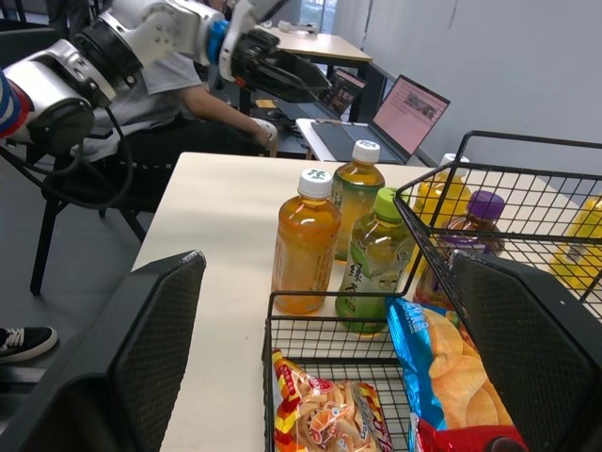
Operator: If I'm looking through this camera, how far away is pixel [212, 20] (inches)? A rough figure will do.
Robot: 15 in
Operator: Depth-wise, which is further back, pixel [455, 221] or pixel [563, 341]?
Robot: pixel [455, 221]
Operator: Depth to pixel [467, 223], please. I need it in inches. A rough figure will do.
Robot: 14 in
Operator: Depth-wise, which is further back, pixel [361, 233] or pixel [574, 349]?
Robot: pixel [361, 233]
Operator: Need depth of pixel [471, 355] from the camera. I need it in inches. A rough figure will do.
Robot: 10 in
